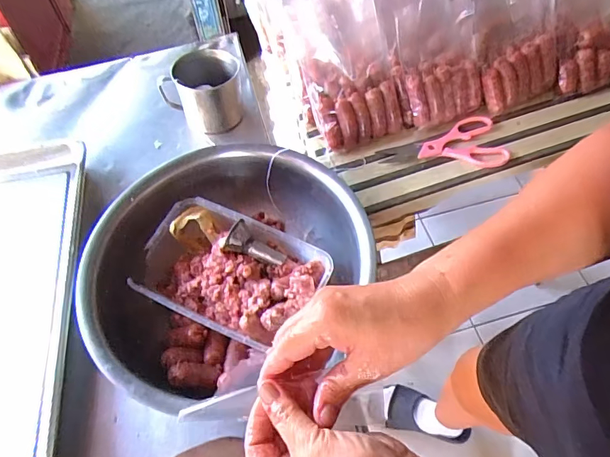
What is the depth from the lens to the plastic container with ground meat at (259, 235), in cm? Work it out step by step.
Edges: (166, 215), (321, 288)
Real size across the view: about 24.5 cm
Size in the image = sqrt((321 - 166)^2 + (288 - 215)^2) = 171 px
Focal length: about 430 px
Depth = focal length * real size / size in the image = 430 * 24.5 / 171 = 61.6 cm
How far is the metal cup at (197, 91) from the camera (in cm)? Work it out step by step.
Edges: (158, 90), (241, 90)
Real size across the view: about 15.5 cm
Size in the image = 241 - 158 = 83 px
Depth = focal length * real size / size in the image = 430 * 15.5 / 83 = 80.3 cm
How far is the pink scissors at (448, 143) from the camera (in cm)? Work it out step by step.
Edges: (376, 152), (510, 152)
Real size across the view: about 21.6 cm
Size in the image = 510 - 376 = 134 px
Depth = focal length * real size / size in the image = 430 * 21.6 / 134 = 69.3 cm
